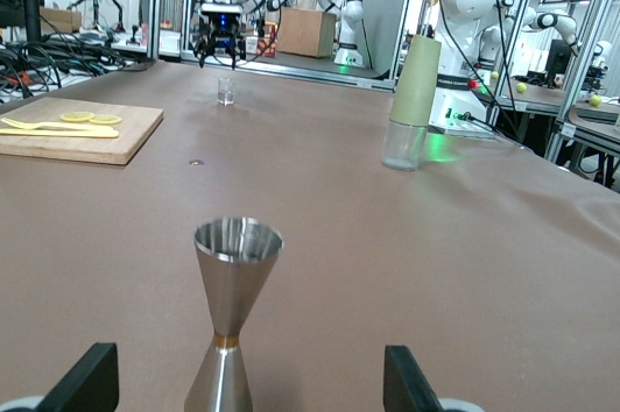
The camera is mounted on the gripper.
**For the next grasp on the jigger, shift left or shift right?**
left

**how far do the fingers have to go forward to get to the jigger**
7.6 cm

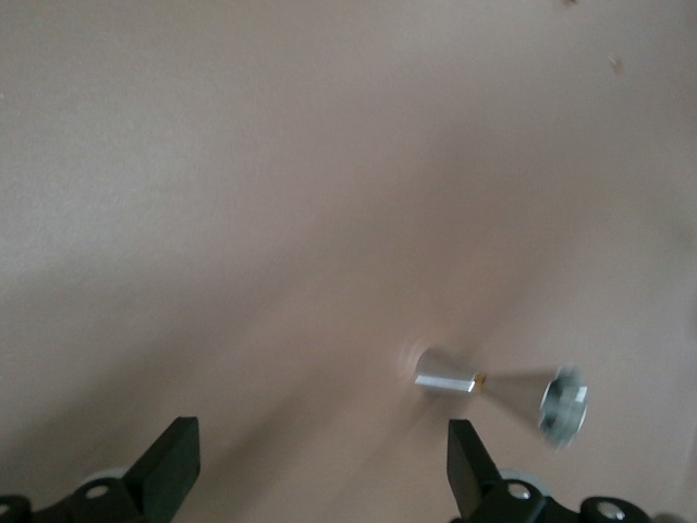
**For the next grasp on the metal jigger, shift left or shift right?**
right

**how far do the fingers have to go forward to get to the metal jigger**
11.7 cm

